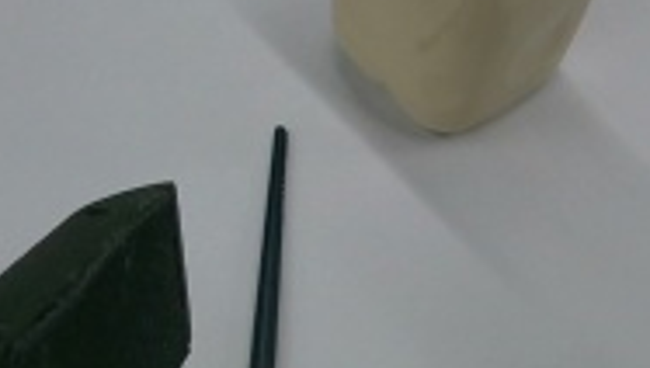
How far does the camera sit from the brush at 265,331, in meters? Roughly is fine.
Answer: 0.25
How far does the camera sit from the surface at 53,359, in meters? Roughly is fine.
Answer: 0.07
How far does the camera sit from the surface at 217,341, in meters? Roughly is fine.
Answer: 0.25
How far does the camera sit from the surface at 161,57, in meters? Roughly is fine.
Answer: 0.32
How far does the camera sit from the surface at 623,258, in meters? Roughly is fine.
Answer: 0.27
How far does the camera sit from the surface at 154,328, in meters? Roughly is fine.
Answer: 0.09
